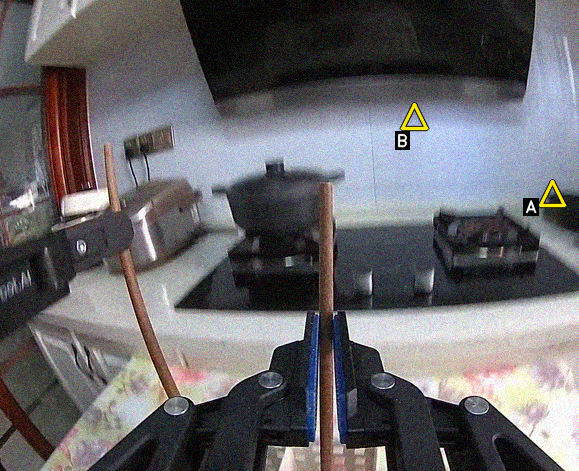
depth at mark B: 79.1 centimetres.
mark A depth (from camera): 72.0 centimetres.
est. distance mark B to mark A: 56.1 centimetres.
